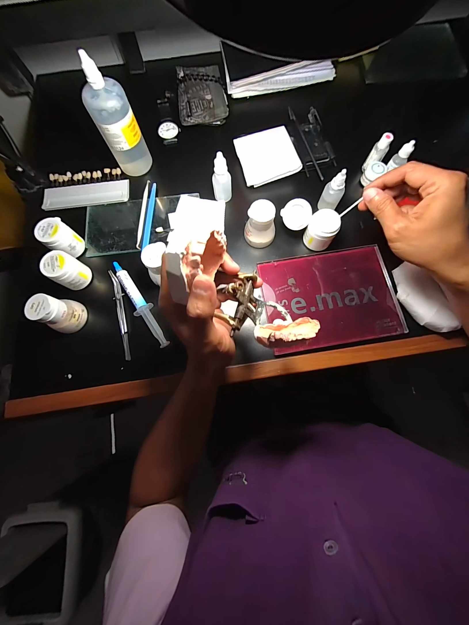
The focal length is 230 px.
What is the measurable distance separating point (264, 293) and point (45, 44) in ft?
2.334

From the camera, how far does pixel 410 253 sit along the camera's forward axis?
25.3 centimetres

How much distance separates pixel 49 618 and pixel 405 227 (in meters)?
1.147

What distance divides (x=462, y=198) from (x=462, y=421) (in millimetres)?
1248

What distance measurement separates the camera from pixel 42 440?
1.368m

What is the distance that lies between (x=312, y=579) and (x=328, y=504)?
3.10 inches

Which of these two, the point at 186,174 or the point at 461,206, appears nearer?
the point at 461,206

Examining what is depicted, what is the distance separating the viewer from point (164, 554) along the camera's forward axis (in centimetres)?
23.5

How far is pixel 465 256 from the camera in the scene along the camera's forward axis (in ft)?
0.764

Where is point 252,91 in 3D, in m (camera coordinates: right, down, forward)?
(0.037, -0.446, 0.463)

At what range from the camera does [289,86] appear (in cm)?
46.4

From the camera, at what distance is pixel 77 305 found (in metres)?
0.348

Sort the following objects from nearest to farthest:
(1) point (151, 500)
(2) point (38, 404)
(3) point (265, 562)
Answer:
1. (3) point (265, 562)
2. (1) point (151, 500)
3. (2) point (38, 404)

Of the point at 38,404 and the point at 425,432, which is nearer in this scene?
the point at 38,404

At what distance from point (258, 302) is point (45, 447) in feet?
6.034

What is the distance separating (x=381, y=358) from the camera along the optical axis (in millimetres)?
339

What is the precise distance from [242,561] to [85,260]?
43.6cm

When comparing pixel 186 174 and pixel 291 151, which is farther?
pixel 186 174

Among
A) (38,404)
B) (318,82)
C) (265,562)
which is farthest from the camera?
(318,82)

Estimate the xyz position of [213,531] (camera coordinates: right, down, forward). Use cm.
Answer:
(-2.2, 23.1, 24.2)

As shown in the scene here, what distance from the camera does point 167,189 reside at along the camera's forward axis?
511 millimetres

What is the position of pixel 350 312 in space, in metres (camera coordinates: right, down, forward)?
(0.176, 0.000, 0.349)

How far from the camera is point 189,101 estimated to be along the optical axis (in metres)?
0.425
